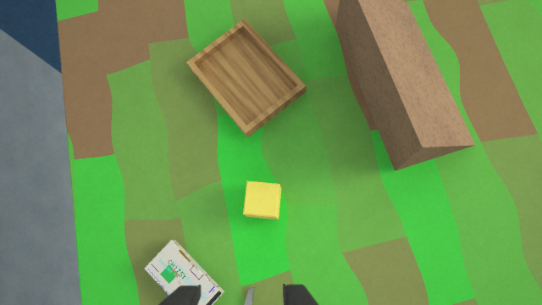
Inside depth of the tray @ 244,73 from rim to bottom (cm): 0.8
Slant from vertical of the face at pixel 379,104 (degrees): 0
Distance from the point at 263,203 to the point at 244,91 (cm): 10.3
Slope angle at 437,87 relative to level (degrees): 47
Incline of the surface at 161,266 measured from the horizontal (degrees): 0
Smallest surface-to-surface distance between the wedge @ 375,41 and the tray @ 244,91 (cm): 4.5
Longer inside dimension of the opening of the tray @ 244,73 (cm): 7.5
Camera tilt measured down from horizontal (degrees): 75
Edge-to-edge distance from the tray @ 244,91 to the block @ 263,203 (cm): 4.2
